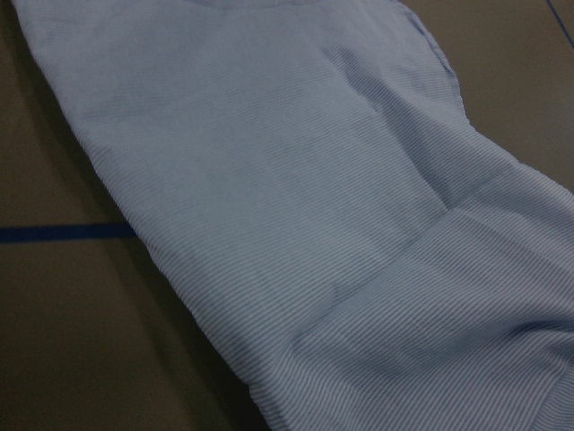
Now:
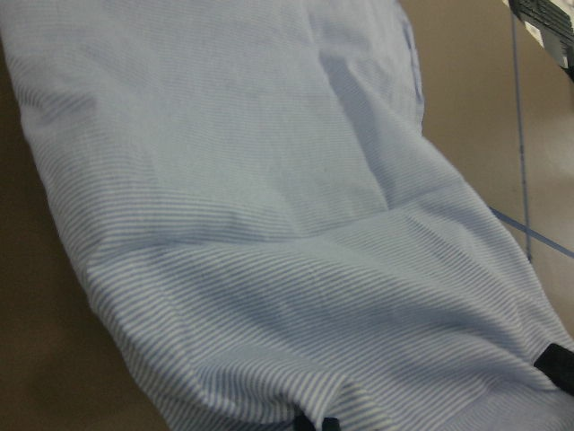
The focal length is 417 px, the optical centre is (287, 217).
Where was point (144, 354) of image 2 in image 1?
out of view
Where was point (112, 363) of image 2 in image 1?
out of view
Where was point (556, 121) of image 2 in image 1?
out of view
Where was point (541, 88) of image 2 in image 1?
out of view
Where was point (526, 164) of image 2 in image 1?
out of view
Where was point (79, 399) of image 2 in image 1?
out of view
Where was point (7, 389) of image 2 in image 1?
out of view
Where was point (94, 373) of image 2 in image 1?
out of view
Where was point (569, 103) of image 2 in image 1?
out of view
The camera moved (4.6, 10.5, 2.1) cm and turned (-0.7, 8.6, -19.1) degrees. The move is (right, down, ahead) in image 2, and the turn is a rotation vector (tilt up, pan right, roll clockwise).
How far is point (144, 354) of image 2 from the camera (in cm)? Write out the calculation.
Match in image 1: out of view, so can't triangulate
Depth by eye ≈ 16.3 cm
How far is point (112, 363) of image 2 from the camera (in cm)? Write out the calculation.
Match in image 1: out of view, so can't triangulate
Depth by eye ≈ 22.1 cm
